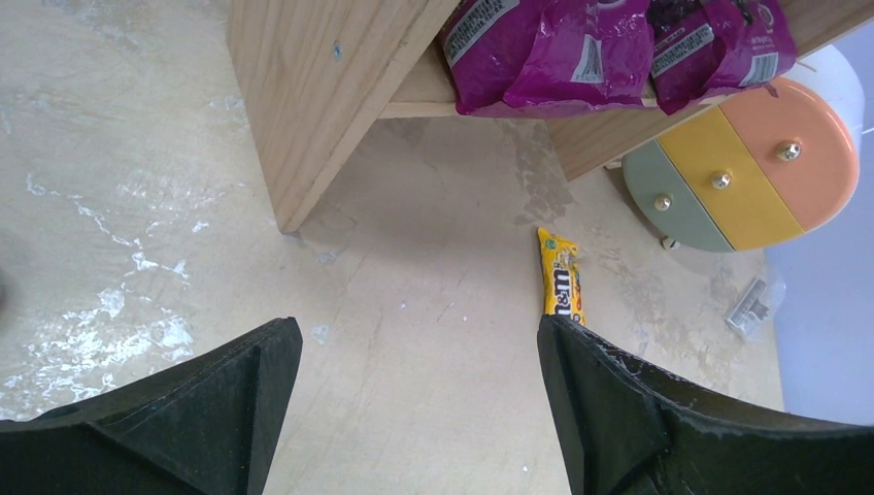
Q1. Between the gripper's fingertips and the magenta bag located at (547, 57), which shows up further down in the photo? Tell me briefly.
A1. The gripper's fingertips are further down in the photo.

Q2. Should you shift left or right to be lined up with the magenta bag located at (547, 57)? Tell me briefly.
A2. My answer: right.

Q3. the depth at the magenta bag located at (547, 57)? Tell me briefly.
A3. Estimated at 8.0 inches.

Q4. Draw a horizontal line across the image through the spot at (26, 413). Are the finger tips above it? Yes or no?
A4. Yes.

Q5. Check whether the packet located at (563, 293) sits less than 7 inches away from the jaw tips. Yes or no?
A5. No.

